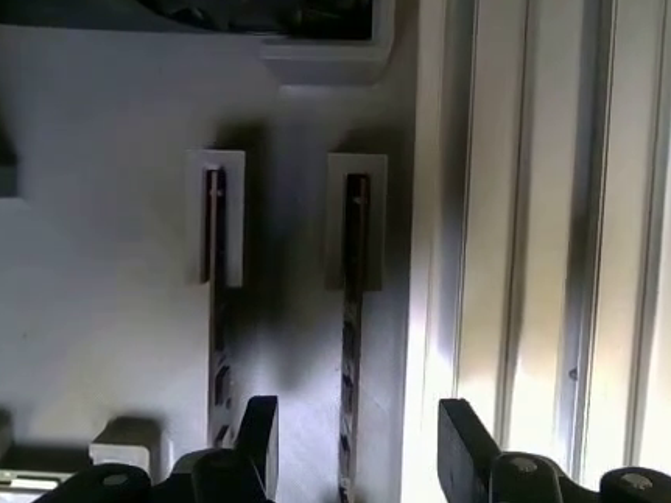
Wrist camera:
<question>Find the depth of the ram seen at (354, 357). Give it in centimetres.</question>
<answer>16.9 cm</answer>
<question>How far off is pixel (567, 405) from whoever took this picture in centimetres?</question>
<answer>19.0 cm</answer>
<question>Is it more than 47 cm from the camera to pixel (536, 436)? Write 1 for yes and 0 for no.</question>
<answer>0</answer>
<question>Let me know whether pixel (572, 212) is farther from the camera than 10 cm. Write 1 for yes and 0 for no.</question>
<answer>1</answer>
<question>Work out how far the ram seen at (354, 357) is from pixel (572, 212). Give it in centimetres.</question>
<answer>7.7 cm</answer>
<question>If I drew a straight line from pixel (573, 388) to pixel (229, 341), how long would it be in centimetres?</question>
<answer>10.4 cm</answer>
